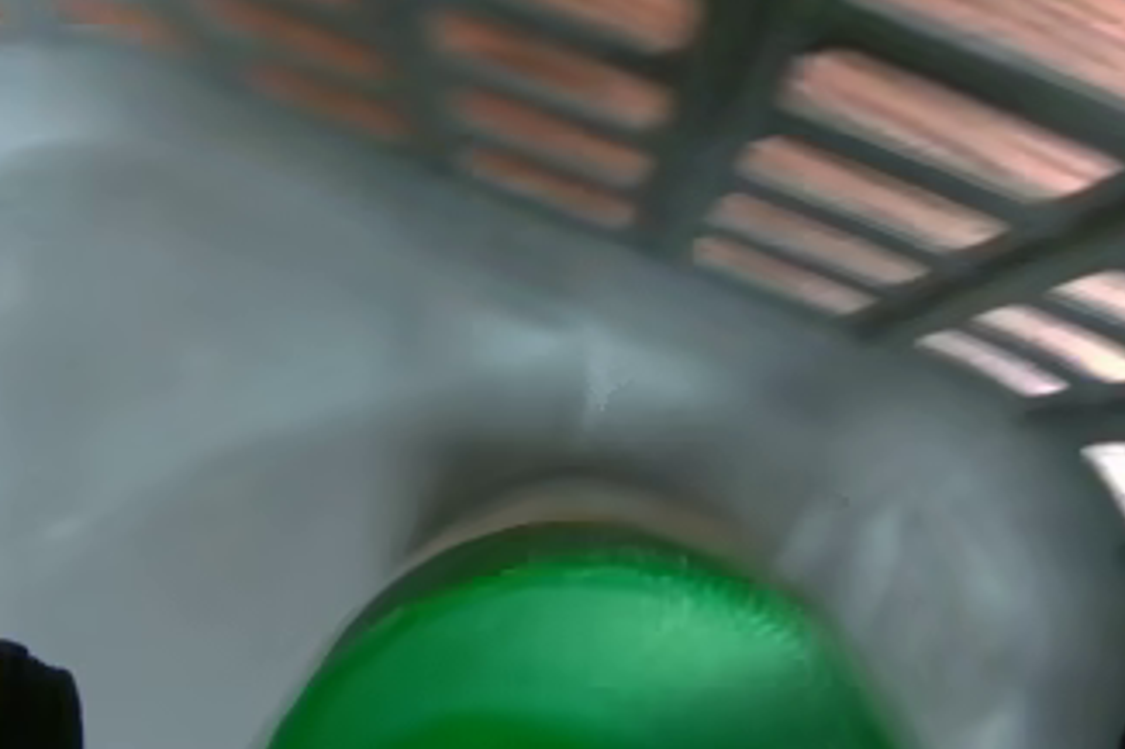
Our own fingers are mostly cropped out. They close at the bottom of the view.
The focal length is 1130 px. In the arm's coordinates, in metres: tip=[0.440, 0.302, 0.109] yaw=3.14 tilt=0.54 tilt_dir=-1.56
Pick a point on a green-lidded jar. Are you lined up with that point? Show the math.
Green-lidded jar: at (588, 743)
Spot straight below the gripper: (575, 710)
Gap right in the picture ~ 0.002 m
Gap up in the picture ~ -0.002 m
Picture right, in the arm's axes = (cos(yaw), sin(yaw)) = (cos(3.14), sin(3.14)) = (-1.000, 0.002)
Picture up, in the arm's axes = (-sin(yaw), cos(yaw)) = (-0.002, -1.000)
Move = gap right * picture right + gap up * picture up = 0.002 * (-1.000, 0.002) + (-0.002) * (-0.002, -1.000) = (-0.002, 0.002) m
New position = tip + move = (0.440, 0.302) + (-0.002, 0.002) = (0.438, 0.304) m
Length of the move = sqrt((-0.002)**2 + 0.002**2) = 0.003 m
Lined up (within 0.02 m)? 0.003 < 0.02, so yes
